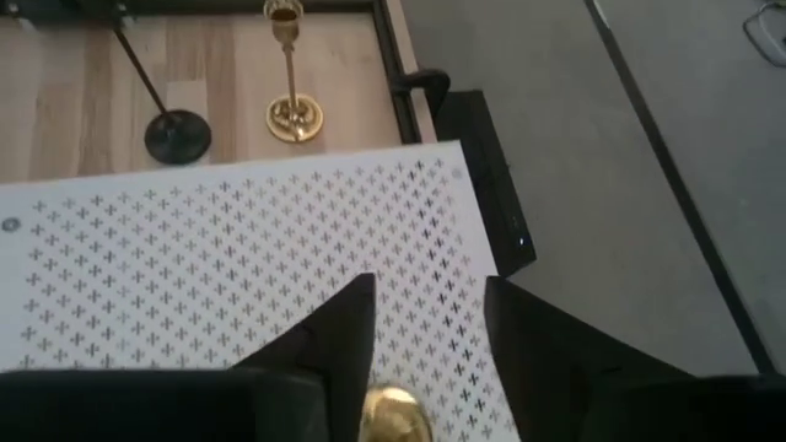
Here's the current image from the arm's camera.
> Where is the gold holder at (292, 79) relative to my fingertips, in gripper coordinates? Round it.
left by 11cm, up by 5cm, forward by 34cm
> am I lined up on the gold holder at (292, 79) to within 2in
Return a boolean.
false
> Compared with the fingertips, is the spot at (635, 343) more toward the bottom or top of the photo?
bottom
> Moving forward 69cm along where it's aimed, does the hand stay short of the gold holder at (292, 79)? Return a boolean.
false
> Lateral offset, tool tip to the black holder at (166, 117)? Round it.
left by 26cm
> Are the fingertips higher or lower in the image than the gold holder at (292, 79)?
lower
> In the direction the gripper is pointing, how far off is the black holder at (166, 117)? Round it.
about 35cm
